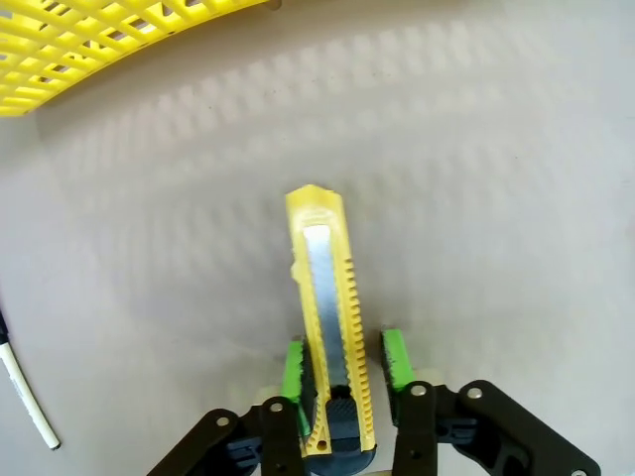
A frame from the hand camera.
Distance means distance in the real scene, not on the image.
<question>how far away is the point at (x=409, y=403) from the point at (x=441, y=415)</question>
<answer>1.0 centimeters</answer>
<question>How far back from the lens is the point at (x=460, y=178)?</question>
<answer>14.5 centimeters</answer>
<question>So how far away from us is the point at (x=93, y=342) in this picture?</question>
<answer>17.3 centimeters</answer>
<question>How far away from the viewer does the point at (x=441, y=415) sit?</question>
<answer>9.2 centimeters</answer>
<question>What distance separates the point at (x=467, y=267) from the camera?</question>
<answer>15.0 centimeters</answer>
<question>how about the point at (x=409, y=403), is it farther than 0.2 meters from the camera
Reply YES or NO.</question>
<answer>NO</answer>
